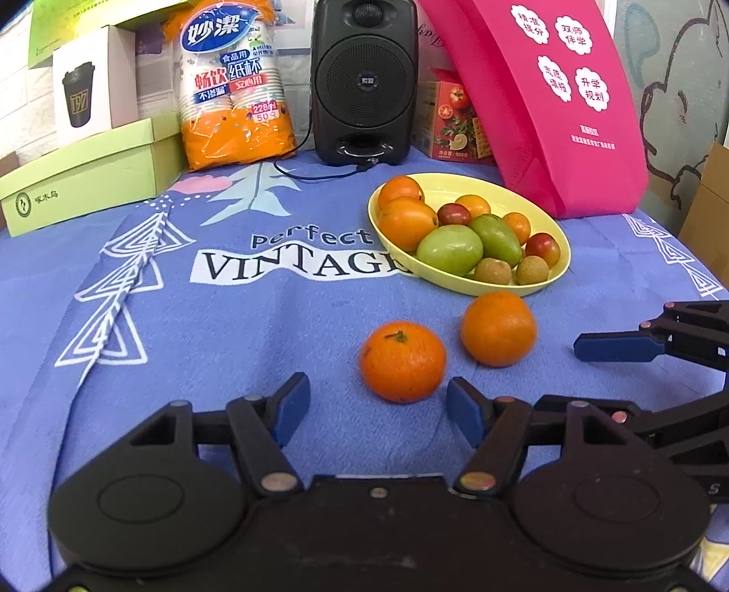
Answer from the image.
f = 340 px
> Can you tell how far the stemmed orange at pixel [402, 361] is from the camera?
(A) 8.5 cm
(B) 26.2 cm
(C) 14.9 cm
(C) 14.9 cm
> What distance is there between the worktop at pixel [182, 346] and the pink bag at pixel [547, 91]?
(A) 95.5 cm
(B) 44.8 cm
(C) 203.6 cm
(B) 44.8 cm
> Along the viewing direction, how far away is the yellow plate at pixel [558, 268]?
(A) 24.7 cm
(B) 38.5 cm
(A) 24.7 cm
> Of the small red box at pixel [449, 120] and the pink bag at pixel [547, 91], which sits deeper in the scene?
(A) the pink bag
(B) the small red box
(B) the small red box
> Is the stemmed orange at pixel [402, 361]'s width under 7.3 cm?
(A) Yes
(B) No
(A) Yes
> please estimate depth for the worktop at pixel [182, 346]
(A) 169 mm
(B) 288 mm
(A) 169 mm
